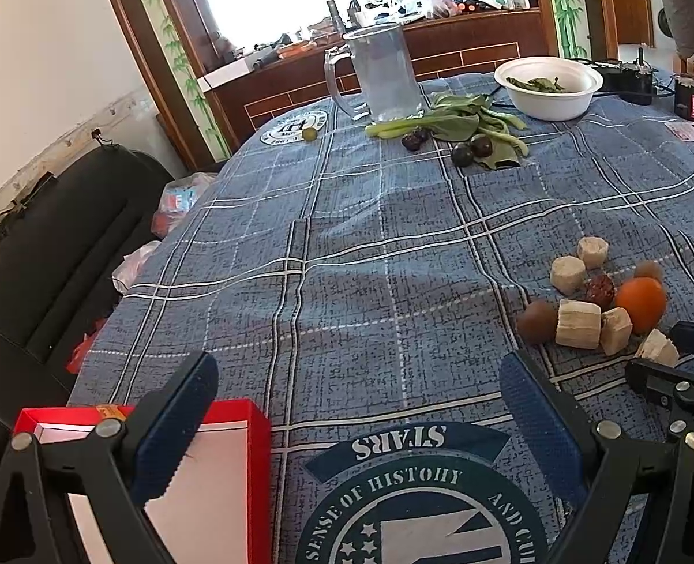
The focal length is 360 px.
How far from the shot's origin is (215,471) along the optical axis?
17.9 centimetres

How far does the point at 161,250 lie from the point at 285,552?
0.360m

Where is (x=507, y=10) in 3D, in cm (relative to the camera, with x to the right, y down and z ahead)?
(48.3, -80.8, 75.3)

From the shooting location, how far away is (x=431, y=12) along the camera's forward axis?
0.828 m

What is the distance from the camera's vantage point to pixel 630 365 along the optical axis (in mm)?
136

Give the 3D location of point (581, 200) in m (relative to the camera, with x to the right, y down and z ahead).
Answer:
(0.199, -0.066, 0.248)

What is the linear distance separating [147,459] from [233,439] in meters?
0.143

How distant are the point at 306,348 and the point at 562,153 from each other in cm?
30.4

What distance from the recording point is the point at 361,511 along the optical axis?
0.149 metres

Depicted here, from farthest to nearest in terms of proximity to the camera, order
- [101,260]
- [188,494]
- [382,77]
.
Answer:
[101,260]
[382,77]
[188,494]

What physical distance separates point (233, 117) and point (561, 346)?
4.293 ft

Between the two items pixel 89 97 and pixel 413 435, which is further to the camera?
pixel 89 97

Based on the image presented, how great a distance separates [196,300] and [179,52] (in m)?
1.344

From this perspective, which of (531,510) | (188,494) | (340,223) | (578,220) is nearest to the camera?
(531,510)

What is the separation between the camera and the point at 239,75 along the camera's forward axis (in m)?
0.995

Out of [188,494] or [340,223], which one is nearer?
[188,494]

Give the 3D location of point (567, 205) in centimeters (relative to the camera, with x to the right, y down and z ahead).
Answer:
(17.2, -5.7, 23.5)

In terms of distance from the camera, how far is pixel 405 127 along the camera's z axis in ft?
1.389

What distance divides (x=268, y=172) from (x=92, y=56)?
129.2 centimetres

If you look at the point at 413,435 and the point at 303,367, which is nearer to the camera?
the point at 413,435

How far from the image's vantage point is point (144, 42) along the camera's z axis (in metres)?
1.004

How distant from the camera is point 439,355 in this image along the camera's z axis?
0.199 meters

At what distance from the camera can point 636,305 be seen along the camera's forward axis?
0.148 meters
